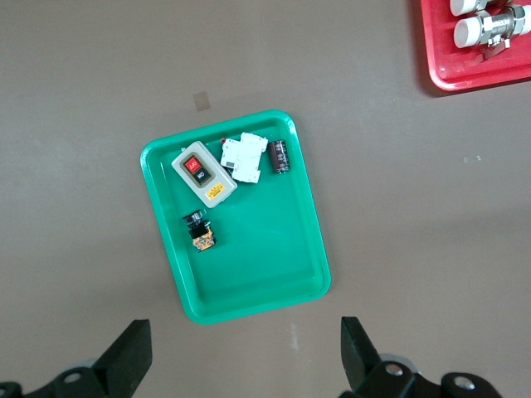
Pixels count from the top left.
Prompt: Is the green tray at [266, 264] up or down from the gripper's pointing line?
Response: Down.

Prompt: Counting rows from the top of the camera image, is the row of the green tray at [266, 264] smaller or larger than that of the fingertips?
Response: Smaller.

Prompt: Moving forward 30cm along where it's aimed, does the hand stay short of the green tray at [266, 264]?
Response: Yes.

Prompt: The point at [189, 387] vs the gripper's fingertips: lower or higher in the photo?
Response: Lower.

